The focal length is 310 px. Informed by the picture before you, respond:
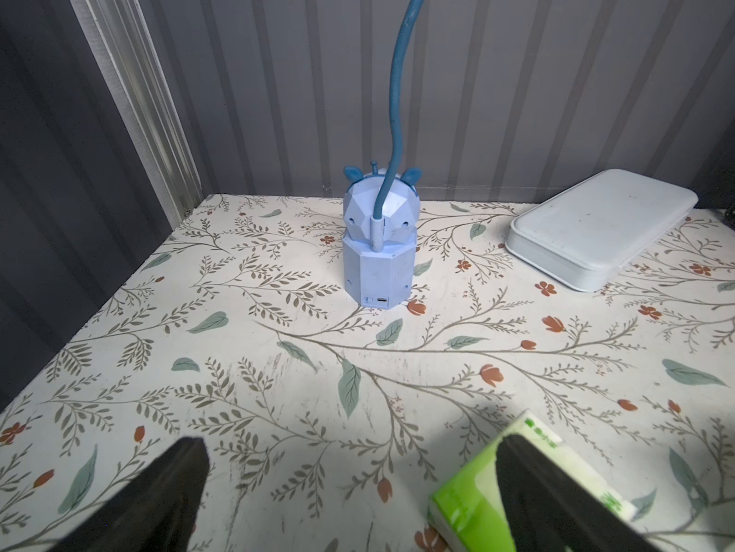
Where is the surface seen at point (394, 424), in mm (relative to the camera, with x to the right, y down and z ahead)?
(16, 87, 195)

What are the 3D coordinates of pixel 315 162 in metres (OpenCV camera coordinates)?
(-0.073, -0.146, 0.421)

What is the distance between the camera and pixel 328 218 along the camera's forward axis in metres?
0.373

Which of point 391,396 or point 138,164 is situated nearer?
point 391,396

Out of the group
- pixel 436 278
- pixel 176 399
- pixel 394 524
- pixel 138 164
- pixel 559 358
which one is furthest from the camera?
pixel 138 164

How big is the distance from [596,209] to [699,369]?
152 millimetres

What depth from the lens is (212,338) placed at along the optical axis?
0.790 ft

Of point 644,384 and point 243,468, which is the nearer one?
point 243,468

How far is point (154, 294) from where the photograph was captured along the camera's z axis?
278 millimetres

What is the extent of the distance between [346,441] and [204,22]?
1.406 ft

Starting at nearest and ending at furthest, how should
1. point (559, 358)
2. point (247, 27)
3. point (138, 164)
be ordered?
point (559, 358), point (247, 27), point (138, 164)

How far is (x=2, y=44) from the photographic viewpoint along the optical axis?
23.3 cm

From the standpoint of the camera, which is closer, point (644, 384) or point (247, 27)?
point (644, 384)

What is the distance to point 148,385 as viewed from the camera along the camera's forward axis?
0.691 ft

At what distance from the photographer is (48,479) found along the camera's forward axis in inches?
6.57

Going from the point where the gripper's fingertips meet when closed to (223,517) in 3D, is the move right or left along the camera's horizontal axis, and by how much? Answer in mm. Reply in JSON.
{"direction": "left", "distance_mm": 70}

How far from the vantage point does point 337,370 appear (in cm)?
22.1

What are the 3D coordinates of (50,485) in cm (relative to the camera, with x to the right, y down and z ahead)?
(-18.3, 11.3, 16.5)

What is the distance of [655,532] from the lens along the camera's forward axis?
160 millimetres

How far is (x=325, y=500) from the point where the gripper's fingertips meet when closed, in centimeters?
9.5

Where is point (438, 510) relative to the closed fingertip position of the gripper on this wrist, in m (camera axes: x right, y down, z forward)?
(0.039, 0.049, 0.047)

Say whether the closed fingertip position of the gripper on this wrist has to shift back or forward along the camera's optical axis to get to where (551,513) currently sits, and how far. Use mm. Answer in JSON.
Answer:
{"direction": "back", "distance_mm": 21}

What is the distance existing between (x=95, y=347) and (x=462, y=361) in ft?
0.941

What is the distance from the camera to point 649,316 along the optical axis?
0.261m

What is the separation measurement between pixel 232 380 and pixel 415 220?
6.69 inches

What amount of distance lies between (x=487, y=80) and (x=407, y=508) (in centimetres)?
38.3

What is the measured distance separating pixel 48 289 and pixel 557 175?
1.886 feet
